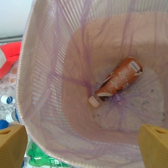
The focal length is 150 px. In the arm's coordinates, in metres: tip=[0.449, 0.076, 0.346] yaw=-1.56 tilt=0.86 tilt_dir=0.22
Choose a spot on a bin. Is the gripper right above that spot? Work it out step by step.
Bin: pixel (56, 46)
Spot straight below the gripper: (111, 134)
Gap right in the image ≈ -0.060 m
Gap up in the image ≈ 0.126 m
Image right, in the arm's axes = (cos(yaw), sin(yaw)) = (cos(-1.56), sin(-1.56)) = (0.011, -1.000)
Image up, in the arm's axes = (-sin(yaw), cos(yaw)) = (1.000, 0.011)
Move = gap right × image right + gap up × image up = -0.060 × (0.011, -1.000) + 0.126 × (1.000, 0.011) = (0.125, 0.061) m
Target = tip + move = (0.449, 0.076) + (0.125, 0.061) = (0.574, 0.137) m
Length of the move = √(0.125² + 0.061²) = 0.139 m
Lined up (within 0.02 m)? 0.139 ≥ 0.02, so no
